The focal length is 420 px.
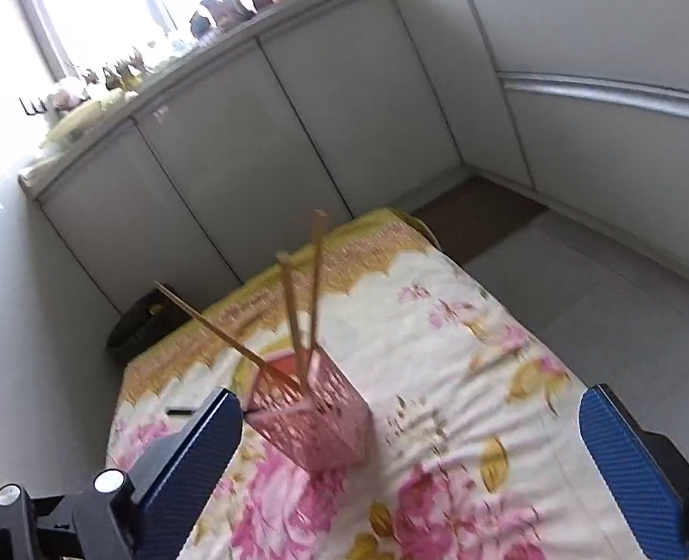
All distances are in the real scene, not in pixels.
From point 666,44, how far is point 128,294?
4.679 ft

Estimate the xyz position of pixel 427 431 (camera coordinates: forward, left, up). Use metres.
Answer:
(0.355, -0.071, -0.136)

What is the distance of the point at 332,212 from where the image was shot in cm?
127.5

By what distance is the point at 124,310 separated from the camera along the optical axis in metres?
1.222

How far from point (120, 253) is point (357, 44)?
91.7 centimetres

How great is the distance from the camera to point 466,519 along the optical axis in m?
0.271

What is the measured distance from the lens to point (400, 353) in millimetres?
453

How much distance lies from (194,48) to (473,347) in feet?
5.244

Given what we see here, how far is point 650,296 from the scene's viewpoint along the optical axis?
65.7 cm

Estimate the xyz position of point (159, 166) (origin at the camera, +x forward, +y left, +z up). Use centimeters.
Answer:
(107.9, 53.1, 31.2)

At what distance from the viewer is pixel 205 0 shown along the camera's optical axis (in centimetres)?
135.1

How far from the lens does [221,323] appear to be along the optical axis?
27.17 inches

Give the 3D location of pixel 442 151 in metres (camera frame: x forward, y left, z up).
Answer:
(1.274, -0.303, 0.409)

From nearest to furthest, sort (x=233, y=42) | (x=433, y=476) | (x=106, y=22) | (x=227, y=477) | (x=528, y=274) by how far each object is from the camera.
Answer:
(x=433, y=476), (x=227, y=477), (x=528, y=274), (x=233, y=42), (x=106, y=22)

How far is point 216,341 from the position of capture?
0.655 m

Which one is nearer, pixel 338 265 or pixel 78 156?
pixel 338 265

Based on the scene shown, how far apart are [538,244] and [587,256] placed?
14.4 cm

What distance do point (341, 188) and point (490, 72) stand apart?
22.30 inches

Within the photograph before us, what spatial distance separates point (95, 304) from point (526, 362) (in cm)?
119.9

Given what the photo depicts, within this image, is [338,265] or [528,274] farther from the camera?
[528,274]

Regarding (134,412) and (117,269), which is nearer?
(134,412)

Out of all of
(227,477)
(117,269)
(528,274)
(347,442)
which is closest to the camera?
(347,442)

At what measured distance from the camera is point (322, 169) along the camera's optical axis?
1207 millimetres
